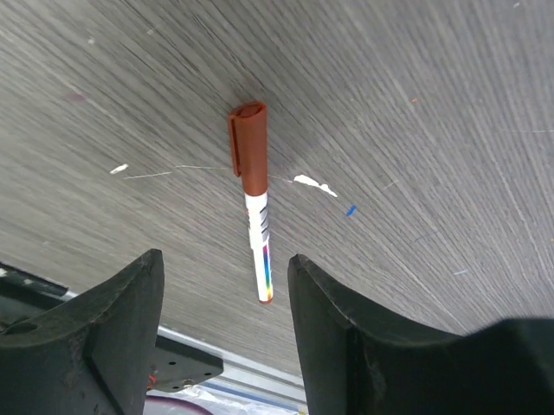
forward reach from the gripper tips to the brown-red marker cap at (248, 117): 1.3 in
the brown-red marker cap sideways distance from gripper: right by 0.4 in
